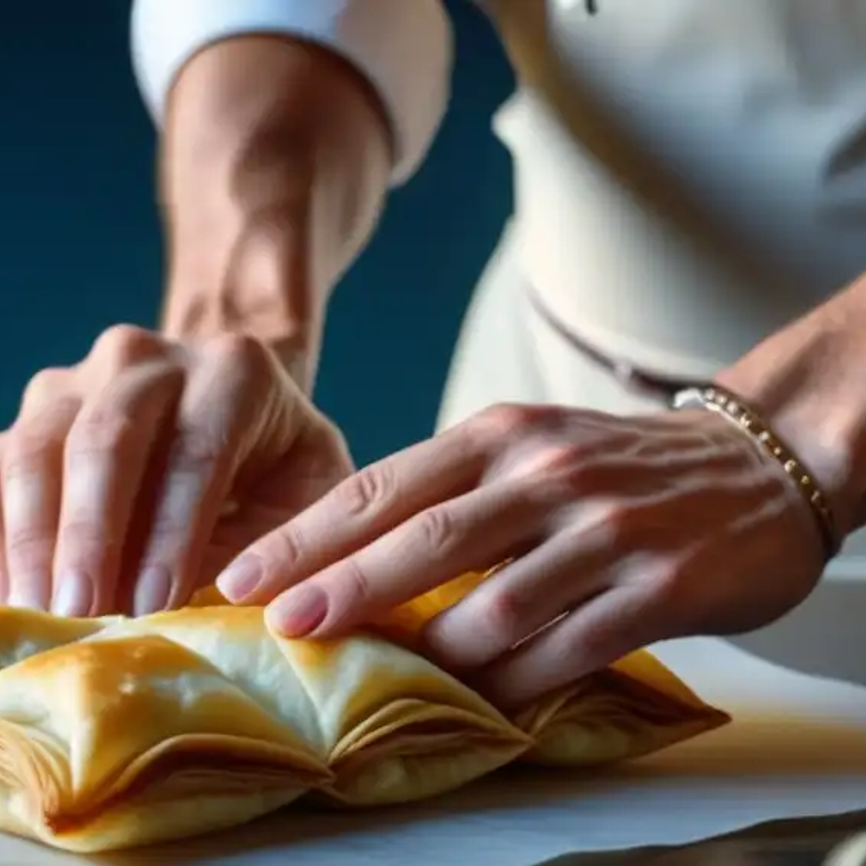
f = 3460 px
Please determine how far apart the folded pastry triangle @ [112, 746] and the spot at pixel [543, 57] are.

In the real scene, the folded pastry triangle @ [112, 746] and the spot at pixel [543, 57] are separated by 63 centimeters, point to point.

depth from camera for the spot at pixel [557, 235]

Relative to the camera, the spot at pixel [557, 235] sits at a depth of 149 centimeters.

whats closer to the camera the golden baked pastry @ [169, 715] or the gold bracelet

Comparing how far the golden baked pastry @ [169, 715] and the gold bracelet are from the camera, the nearer is the golden baked pastry.

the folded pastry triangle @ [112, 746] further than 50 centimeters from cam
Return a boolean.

True

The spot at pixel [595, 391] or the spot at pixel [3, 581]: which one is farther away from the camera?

Of the spot at pixel [595, 391] and the spot at pixel [3, 581], the more remote from the camera is the spot at pixel [595, 391].

